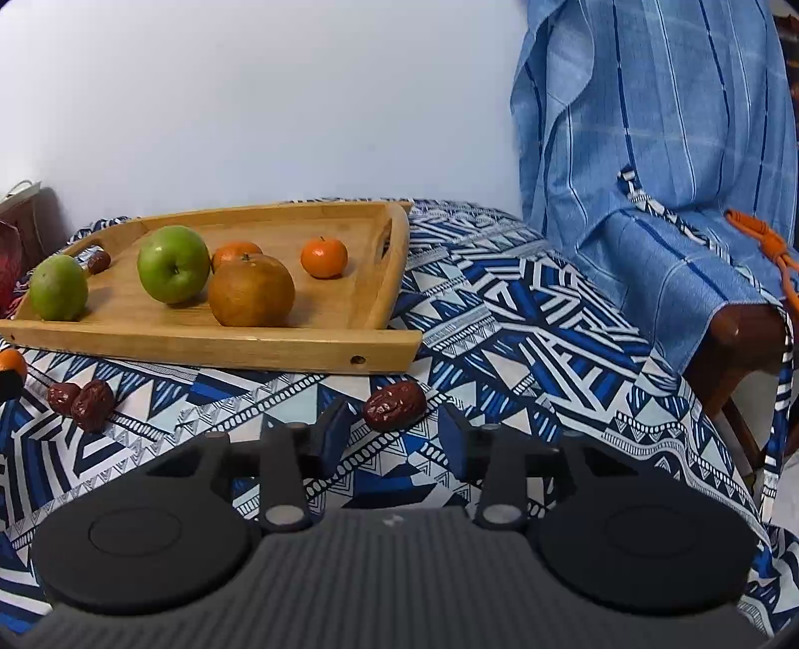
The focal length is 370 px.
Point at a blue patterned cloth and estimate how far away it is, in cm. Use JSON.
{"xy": [675, 91], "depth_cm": 37.4}
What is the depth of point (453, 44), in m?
0.464
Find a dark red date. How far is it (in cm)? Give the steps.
Location: (395, 406)
Edge pixels: (363, 417), (425, 397)
Size in pixels = sqrt((425 - 363)**2 + (417 - 397)**2) = 65 px
True size ~ 3.1 cm
Depth = focal length * true size / size in pixels = 370 * 3.1 / 65 = 17.6 cm
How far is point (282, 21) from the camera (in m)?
0.421
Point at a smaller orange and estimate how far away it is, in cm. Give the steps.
Location: (323, 257)
Edge pixels: (300, 255), (347, 260)
Size in pixels = sqrt((347 - 300)**2 + (260 - 255)**2) = 47 px
True size ~ 3.5 cm
Depth = focal length * true size / size in pixels = 370 * 3.5 / 47 = 27.6 cm
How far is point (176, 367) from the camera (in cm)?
19.9
